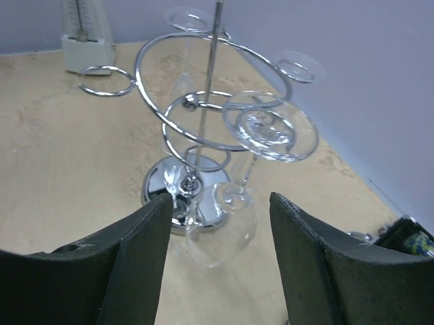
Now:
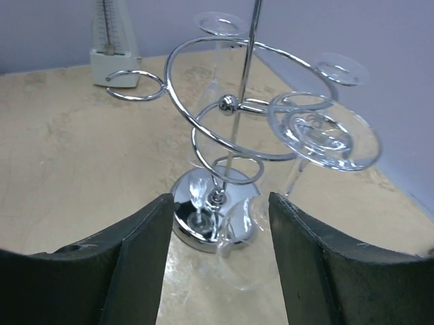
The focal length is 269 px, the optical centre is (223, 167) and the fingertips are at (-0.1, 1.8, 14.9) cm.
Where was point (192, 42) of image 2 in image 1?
[161, 38]
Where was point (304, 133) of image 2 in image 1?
[255, 130]
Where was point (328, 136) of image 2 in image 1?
[276, 131]
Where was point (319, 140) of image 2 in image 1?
[268, 135]
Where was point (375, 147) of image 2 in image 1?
[313, 140]
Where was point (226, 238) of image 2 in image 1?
[195, 221]
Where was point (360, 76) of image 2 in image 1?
[316, 74]
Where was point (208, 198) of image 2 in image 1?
[181, 184]
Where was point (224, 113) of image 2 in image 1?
[187, 110]
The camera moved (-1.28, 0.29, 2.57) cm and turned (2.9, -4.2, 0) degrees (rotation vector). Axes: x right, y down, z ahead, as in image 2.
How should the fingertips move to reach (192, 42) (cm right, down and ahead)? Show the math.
Same point in image 1: (161, 38)
Lens distortion: small
With the camera's turn undone = (161, 38) rotated by (-2.9, 4.2, 0) degrees = (183, 56)
Shift in y = 56 - 42 = 14 px
Pixels from centre = 56 - 167 = -111 px
Depth = (focal length × move down - pixels from centre × move ahead) / shift = (269 × 0.29 - (-111) × 2.57) / 14 = (78.01 - (-285.27)) / 14 = 363.28 / 14 = 25.9 cm
Right of the camera = (x - centre x) × depth / focal length = (192 - 223) × 25.9 / 269 = -3.0 cm
Down from the camera = (y - centre y) × depth / focal length = (42 - 167) × 25.9 / 269 = -12.0 cm
Offset = (right, down, depth) - fingertips = (-3.0, -12.0, 25.9) - (-0.1, 1.8, 14.9) = (-2.9, -13.8, 11.0) cm
Is that point where the fingertips would close? no
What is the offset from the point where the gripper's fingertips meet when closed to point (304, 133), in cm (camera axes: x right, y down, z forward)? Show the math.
Same point in image 1: (255, 130)
Lens distortion: small
With the camera's turn undone = (255, 130) rotated by (-2.9, 4.2, 0) degrees = (275, 143)
Shift in x = 275 - 304 = -29 px
Pixels from centre = 275 - 223 = 52 px
Depth = (focal length × move right - pixels from centre × move ahead) / shift = (269 × (-1.28) - 52 × 2.57) / (-29) = (-344.32 - 133.64) / (-29) = -477.96 / (-29) = 16.5 cm
Right of the camera = (x - centre x) × depth / focal length = (304 - 223) × 16.5 / 269 = 5.0 cm
Down from the camera = (y - centre y) × depth / focal length = (133 - 167) × 16.5 / 269 = -2.1 cm
Offset = (right, down, depth) - fingertips = (5.0, -2.1, 16.5) - (-0.1, 1.8, 14.9) = (5.1, -3.9, 1.6) cm
Is that point where the fingertips would close? no
